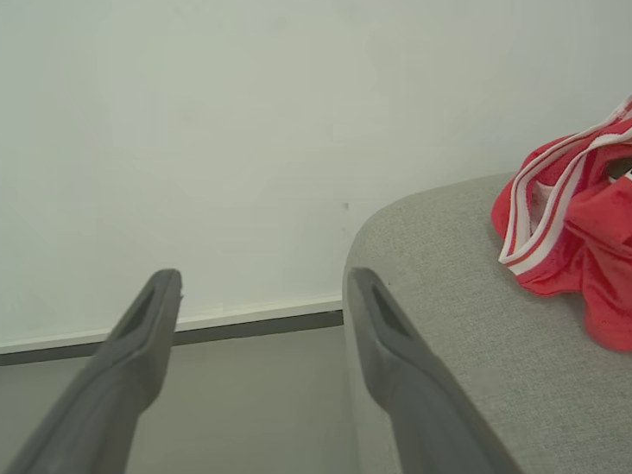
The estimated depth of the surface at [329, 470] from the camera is 22.9 inches.
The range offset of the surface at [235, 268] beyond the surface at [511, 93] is 6.2 inches.
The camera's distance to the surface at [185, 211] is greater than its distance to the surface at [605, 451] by 17.8 inches.
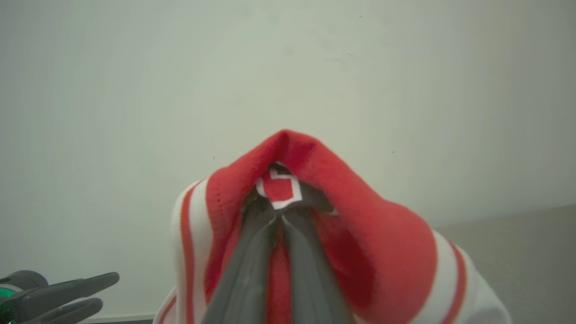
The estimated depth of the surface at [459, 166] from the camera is 26.3 inches.
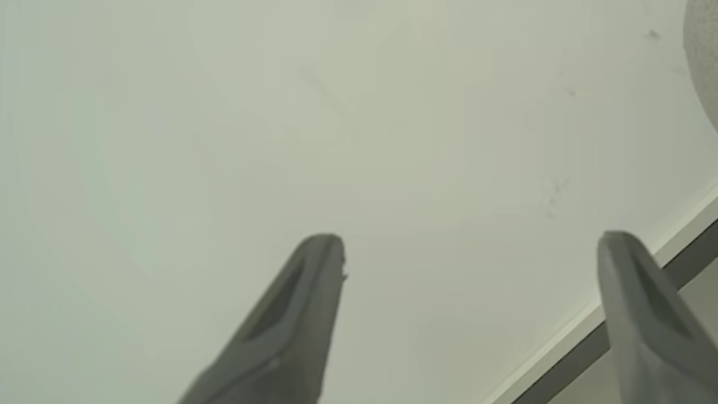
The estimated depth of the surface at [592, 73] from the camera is 23.4 inches.
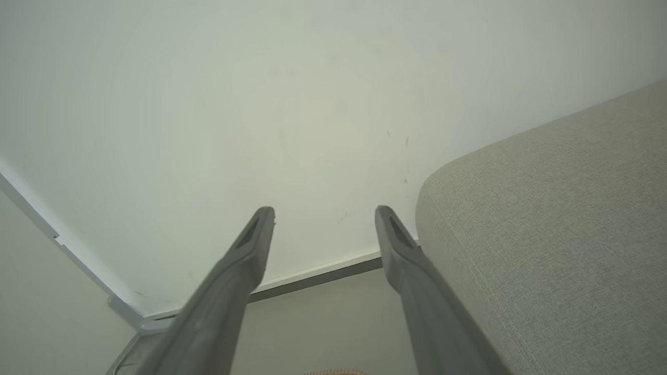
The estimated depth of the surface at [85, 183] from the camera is 28.4 inches.
